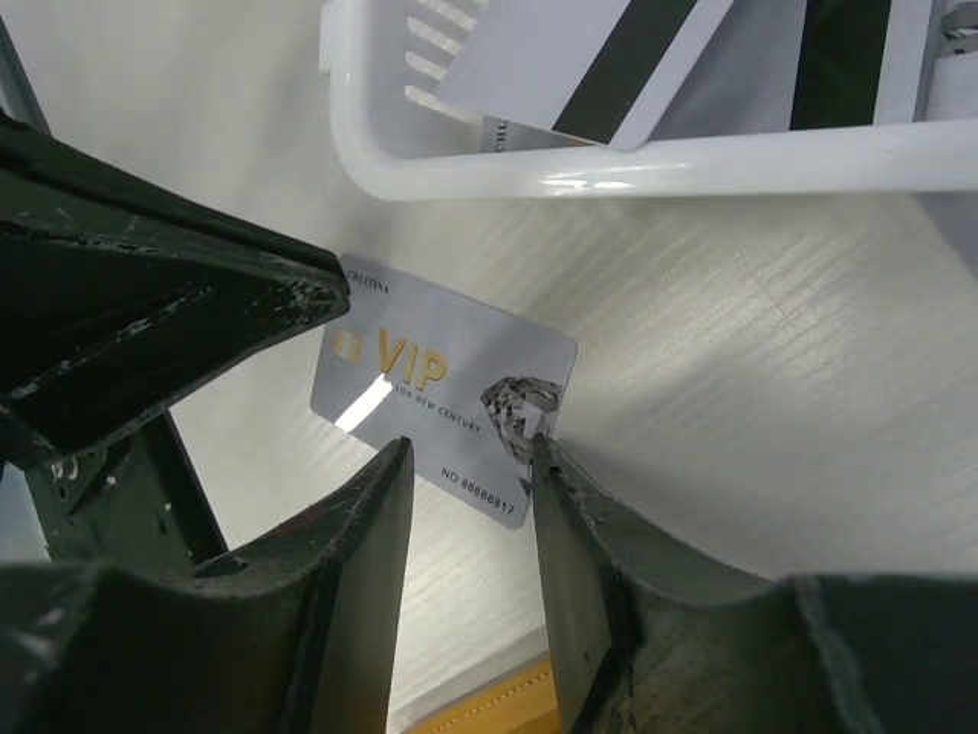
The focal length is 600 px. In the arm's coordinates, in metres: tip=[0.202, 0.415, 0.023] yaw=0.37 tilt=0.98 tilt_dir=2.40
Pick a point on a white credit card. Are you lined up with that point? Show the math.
White credit card: pixel (589, 69)
Going straight down, the gripper lands at: (498, 447)
Gap right in the picture ≈ 0.042 m
Gap up in the picture ≈ 0.074 m
Picture right, in the arm's axes = (cos(yaw), sin(yaw)) = (cos(0.37), sin(0.37)) = (0.932, 0.362)
Picture up, in the arm's axes = (-sin(yaw), cos(yaw)) = (-0.362, 0.932)
Move = gap right × picture right + gap up × picture up = 0.042 × (0.932, 0.362) + 0.074 × (-0.362, 0.932) = (0.012, 0.084) m
New position = tip + move = (0.202, 0.415) + (0.012, 0.084) = (0.214, 0.499) m
Distance to move = √(0.012² + 0.084²) = 0.085 m
Lined up (within 0.02 m)? 0.085 ≥ 0.02, so no
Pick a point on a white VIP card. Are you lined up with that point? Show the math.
White VIP card: pixel (430, 366)
Going straight down, the gripper lands at: (498, 447)
Gap right in the picture ≈ -0.023 m
Gap up in the picture ≈ 0.022 m
Picture right, in the arm's axes = (cos(yaw), sin(yaw)) = (cos(0.37), sin(0.37)) = (0.932, 0.362)
Picture up, in the arm's axes = (-sin(yaw), cos(yaw)) = (-0.362, 0.932)
Move = gap right × picture right + gap up × picture up = -0.023 × (0.932, 0.362) + 0.022 × (-0.362, 0.932) = (-0.029, 0.012) m
New position = tip + move = (0.202, 0.415) + (-0.029, 0.012) = (0.173, 0.427) m
Distance to move = √((-0.029)² + 0.012²) = 0.031 m
Lined up (within 0.02 m)? 0.031 ≥ 0.02, so no
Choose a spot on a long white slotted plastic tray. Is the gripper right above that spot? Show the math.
Long white slotted plastic tray: pixel (405, 146)
Going straight down, the gripper lands at: (498, 447)
Gap right in the picture ≈ -0.003 m
Gap up in the picture ≈ 0.070 m
Picture right, in the arm's axes = (cos(yaw), sin(yaw)) = (cos(0.37), sin(0.37)) = (0.932, 0.362)
Picture up, in the arm's axes = (-sin(yaw), cos(yaw)) = (-0.362, 0.932)
Move = gap right × picture right + gap up × picture up = -0.003 × (0.932, 0.362) + 0.070 × (-0.362, 0.932) = (-0.028, 0.064) m
New position = tip + move = (0.202, 0.415) + (-0.028, 0.064) = (0.174, 0.479) m
Distance to move = √((-0.028)² + 0.064²) = 0.070 m
Lined up (within 0.02 m)? 0.070 ≥ 0.02, so no
